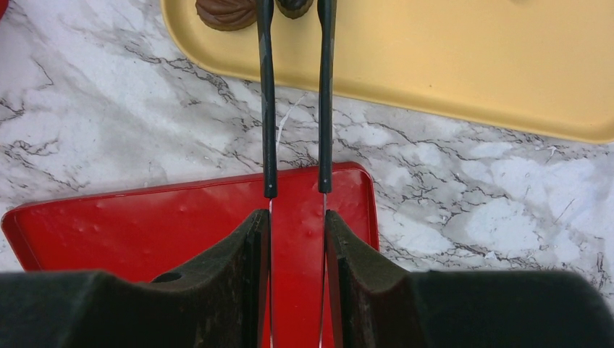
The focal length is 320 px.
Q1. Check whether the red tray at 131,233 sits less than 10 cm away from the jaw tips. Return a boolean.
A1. false

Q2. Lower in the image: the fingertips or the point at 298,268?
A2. the point at 298,268

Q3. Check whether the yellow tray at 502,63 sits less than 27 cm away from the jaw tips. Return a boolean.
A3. true

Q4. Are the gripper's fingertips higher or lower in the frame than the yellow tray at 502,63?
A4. lower

